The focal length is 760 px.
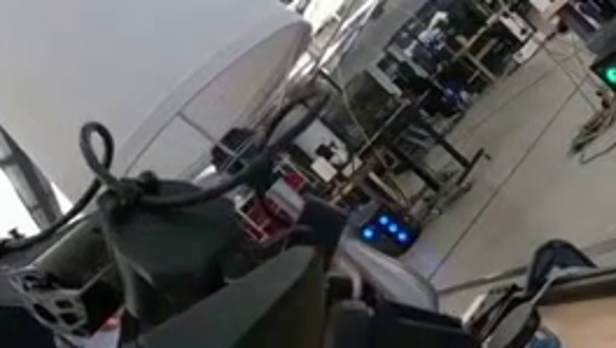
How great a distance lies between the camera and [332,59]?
500.0cm

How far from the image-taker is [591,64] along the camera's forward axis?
338.6 cm

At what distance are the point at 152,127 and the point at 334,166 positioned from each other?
14.868ft

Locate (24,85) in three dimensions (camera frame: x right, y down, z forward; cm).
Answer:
(-20.8, -6.8, 61.8)

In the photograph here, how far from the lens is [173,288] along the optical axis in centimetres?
41.0

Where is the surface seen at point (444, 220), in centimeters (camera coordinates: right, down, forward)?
(95.4, 32.2, 518.8)

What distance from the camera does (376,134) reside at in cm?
508.0

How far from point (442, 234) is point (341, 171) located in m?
0.81

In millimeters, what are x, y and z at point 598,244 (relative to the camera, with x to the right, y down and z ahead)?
(1249, 305, 3113)

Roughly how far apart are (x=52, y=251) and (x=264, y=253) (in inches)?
5.69

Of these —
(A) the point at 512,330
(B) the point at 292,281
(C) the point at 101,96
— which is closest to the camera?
(B) the point at 292,281

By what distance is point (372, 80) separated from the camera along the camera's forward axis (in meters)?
5.04

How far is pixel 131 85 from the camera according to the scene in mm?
581

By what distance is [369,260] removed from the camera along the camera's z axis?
65.9cm

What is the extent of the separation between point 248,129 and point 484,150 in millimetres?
4685

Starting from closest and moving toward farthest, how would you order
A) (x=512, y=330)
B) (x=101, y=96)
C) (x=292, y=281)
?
(x=292, y=281) → (x=101, y=96) → (x=512, y=330)

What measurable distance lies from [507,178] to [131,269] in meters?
4.92

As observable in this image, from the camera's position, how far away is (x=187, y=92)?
0.57 meters

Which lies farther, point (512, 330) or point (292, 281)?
point (512, 330)

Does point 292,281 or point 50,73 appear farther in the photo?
point 50,73

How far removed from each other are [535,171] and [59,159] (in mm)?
4473

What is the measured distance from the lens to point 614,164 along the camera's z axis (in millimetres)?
3625

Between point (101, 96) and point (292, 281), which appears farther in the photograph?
point (101, 96)
